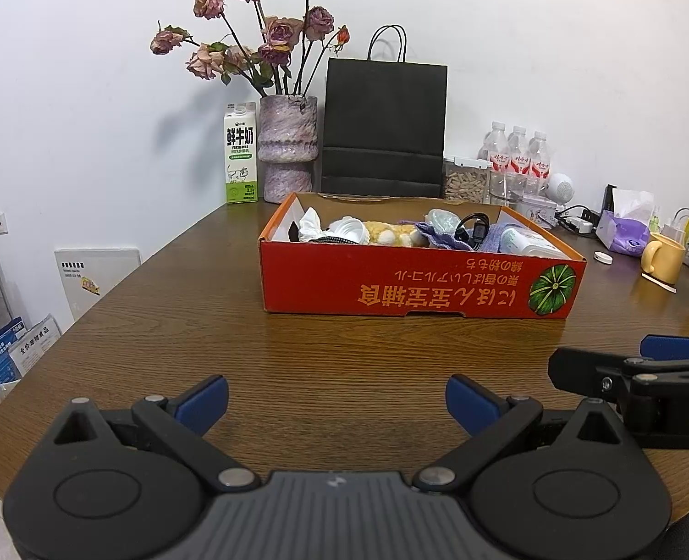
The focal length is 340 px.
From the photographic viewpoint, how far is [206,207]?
859 millimetres

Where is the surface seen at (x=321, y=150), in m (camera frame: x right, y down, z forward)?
(-0.052, -0.292, 0.731)

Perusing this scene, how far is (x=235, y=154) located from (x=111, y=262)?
0.607m

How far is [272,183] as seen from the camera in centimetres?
72.6

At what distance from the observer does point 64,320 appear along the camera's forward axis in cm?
106.0

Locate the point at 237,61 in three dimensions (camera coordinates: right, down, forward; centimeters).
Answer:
(-23.0, -48.1, 61.2)

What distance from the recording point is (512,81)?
2.228ft

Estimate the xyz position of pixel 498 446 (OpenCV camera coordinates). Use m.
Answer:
(0.036, 0.038, 0.066)

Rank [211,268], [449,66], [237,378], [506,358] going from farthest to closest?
[449,66]
[211,268]
[506,358]
[237,378]

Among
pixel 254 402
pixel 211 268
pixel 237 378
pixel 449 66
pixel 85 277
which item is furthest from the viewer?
pixel 85 277

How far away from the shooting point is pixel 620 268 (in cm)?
49.5

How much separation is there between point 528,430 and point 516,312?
0.272m

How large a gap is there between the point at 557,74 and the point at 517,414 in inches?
38.02

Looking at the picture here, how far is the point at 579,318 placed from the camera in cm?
32.7

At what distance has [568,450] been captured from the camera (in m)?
0.057

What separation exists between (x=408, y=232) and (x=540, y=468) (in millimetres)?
362

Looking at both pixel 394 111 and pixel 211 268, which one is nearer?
pixel 211 268

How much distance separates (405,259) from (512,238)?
14.3cm

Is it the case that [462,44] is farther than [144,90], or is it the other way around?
[144,90]

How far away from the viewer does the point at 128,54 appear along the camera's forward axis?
0.665m

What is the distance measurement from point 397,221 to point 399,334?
0.252 m

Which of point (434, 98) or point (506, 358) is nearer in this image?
point (506, 358)

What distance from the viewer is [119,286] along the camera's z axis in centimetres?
35.7
